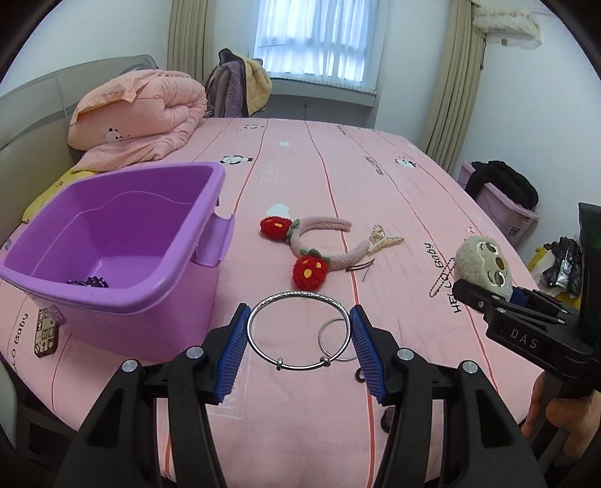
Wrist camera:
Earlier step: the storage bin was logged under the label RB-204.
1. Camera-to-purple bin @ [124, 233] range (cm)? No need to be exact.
Around 35 cm
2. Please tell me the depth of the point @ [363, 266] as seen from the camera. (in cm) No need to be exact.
Around 42 cm
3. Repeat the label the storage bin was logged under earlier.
The storage bin was logged under the label RB-204.
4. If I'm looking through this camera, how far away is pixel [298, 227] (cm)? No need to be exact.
Around 46 cm
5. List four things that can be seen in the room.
Bed, headband, curtains, window
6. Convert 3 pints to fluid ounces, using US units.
Three US pints equal 48 US fluid ounces.
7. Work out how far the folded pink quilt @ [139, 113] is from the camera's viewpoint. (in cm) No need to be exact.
Around 64 cm
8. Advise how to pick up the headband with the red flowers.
Grip the band gently, avoiding the flowers
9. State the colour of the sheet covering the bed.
The sheet on the bed is pink.
